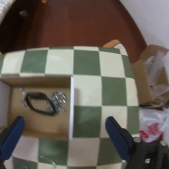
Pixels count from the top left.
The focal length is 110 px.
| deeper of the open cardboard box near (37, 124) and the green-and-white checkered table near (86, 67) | the green-and-white checkered table |
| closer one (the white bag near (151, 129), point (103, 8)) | the white bag near (151, 129) |
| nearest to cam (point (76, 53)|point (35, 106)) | point (35, 106) |
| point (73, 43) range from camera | 83.8 cm |
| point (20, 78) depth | 19.6 cm |
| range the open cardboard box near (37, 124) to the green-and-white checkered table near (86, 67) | 19.7 cm |
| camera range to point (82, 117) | 24.8 cm |
